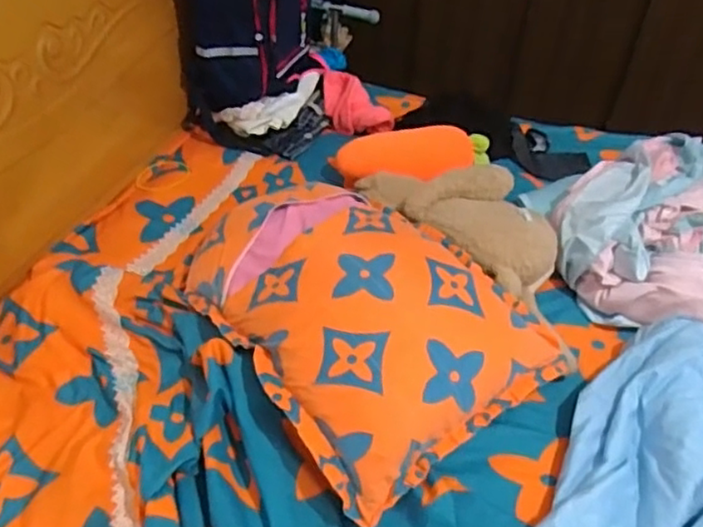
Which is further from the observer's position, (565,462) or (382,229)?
(382,229)

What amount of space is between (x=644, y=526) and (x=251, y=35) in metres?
1.266

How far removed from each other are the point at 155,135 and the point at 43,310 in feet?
1.993

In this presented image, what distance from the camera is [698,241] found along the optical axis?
3.833ft

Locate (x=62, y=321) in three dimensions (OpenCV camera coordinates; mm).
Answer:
(-540, 108, 1201)

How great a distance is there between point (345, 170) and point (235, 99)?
34.8 centimetres

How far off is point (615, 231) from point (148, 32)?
1.126 m

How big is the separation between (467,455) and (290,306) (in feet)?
1.214

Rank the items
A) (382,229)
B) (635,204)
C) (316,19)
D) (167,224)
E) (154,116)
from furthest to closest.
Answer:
(316,19), (154,116), (167,224), (635,204), (382,229)

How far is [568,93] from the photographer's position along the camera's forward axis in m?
2.474

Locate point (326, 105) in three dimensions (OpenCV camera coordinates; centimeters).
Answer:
(-6.8, -42.1, 172.1)

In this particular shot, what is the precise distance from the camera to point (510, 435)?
1084 mm

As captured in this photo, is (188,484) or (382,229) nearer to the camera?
(188,484)

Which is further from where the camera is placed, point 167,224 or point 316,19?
point 316,19

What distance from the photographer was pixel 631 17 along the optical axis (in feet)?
7.213

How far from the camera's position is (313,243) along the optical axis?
1.082 metres

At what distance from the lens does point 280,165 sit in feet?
5.221

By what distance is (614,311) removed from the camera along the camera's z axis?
1.221 meters

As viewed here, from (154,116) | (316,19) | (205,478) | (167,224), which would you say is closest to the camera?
(205,478)

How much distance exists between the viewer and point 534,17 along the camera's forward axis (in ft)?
7.928

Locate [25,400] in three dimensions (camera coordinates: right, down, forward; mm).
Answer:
(-551, 231, 1084)

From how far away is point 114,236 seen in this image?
55.46 inches

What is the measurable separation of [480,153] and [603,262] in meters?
0.449
